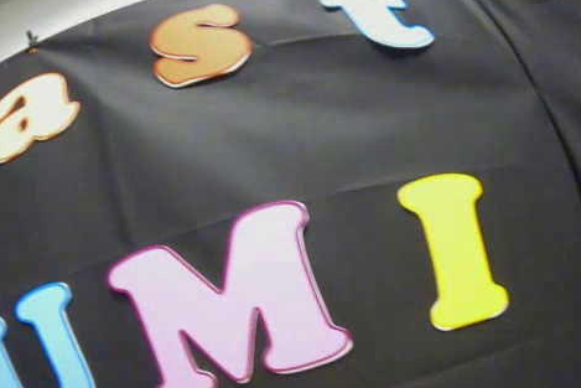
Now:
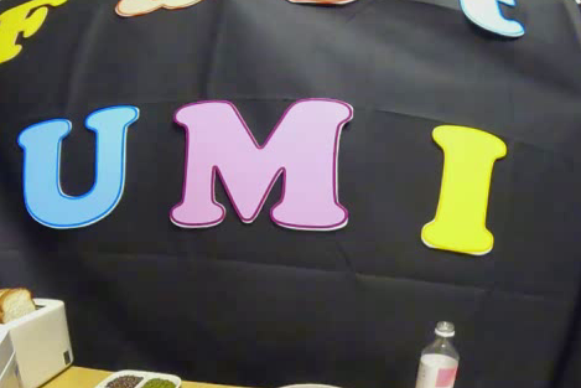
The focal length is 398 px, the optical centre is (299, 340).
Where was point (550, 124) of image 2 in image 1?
[507, 135]
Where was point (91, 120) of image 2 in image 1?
[21, 311]
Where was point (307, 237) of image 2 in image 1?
[315, 374]
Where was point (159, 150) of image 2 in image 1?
[110, 326]
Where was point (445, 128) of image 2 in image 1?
[409, 186]
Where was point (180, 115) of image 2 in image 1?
[115, 279]
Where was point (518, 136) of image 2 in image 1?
[485, 164]
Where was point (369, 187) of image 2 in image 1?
[355, 285]
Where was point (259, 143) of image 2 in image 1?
[217, 286]
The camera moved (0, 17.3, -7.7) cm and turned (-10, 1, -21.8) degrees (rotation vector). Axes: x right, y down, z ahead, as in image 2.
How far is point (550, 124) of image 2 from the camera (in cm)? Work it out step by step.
Match in image 1: (507, 135)
Lens distortion: too large to triangulate
Depth by eye ≈ 64.7 cm
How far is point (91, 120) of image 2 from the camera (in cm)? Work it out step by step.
Match in image 1: (21, 311)
Lens distortion: too large to triangulate
Depth by eye ≈ 63.6 cm
